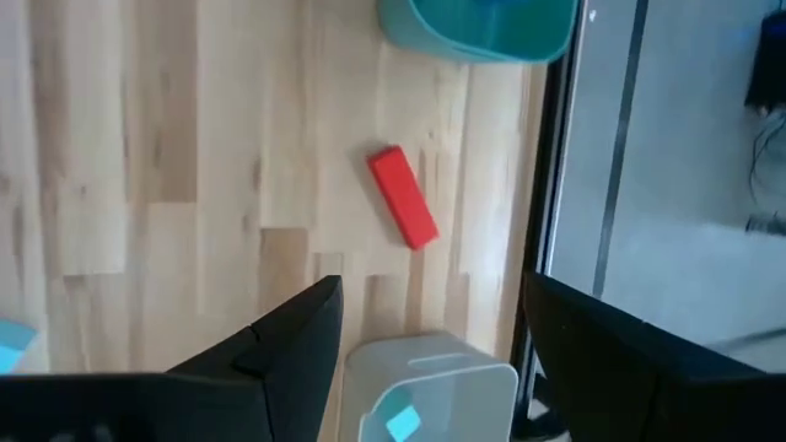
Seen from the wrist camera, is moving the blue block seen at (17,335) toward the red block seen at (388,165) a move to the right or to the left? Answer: right
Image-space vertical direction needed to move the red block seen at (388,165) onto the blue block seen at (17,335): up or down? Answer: down
